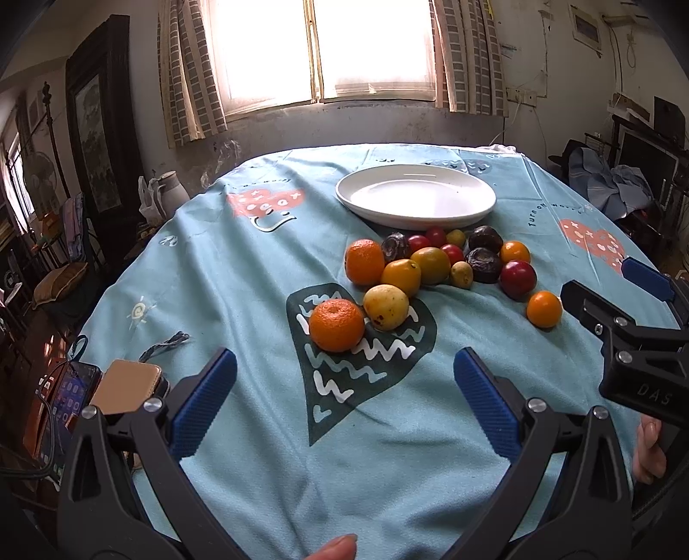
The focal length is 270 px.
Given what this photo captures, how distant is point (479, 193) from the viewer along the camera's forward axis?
0.39 m

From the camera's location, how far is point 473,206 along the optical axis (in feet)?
1.25

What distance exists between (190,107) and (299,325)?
1.20 meters

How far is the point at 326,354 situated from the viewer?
208mm

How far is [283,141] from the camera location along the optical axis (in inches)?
45.52

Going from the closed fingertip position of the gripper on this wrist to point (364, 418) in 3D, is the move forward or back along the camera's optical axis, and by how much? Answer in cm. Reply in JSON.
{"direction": "forward", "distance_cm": 3.4}

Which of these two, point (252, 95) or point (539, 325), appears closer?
point (539, 325)

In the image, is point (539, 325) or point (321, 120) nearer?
point (539, 325)

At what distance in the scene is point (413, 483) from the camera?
12.1 cm

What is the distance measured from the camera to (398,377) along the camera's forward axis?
0.19 m

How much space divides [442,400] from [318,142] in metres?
1.24

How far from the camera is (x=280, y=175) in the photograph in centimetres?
55.9

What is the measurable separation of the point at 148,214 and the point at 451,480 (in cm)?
132.7

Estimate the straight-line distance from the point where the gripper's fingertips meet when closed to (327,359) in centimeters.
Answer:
8.2

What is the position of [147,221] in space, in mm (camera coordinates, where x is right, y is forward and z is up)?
(-970, 1020, 254)

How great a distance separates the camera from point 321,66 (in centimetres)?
91.4

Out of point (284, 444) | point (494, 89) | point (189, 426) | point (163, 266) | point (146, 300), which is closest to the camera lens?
point (189, 426)

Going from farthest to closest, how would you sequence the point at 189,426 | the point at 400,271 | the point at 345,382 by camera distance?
the point at 400,271 > the point at 345,382 > the point at 189,426

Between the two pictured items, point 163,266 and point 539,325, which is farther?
point 163,266

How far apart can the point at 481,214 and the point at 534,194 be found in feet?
0.74

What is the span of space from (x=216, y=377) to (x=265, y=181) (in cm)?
54.1

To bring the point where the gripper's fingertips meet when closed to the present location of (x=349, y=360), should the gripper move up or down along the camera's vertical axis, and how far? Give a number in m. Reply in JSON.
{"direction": "down", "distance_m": 0.035}

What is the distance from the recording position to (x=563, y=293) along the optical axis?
0.371 ft

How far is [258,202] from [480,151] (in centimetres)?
66.2

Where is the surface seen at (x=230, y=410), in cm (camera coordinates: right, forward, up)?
(-8.7, 16.8, -10.4)

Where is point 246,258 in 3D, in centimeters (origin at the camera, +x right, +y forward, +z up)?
(-12.4, 31.6, 1.8)

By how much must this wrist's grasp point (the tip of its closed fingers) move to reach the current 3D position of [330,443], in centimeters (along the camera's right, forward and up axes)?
(-0.9, 2.1, -8.0)
